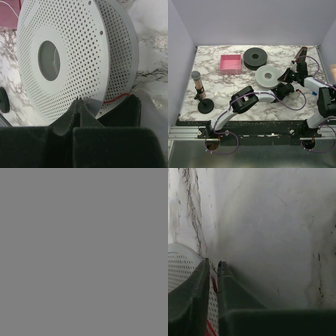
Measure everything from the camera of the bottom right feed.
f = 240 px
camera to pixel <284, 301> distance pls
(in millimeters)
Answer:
120
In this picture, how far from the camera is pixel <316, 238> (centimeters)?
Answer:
9.6
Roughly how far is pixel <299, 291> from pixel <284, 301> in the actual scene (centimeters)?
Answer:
1.3
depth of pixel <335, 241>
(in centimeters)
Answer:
9.0
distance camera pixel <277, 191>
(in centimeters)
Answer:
10.3
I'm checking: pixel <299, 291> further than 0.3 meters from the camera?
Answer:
no
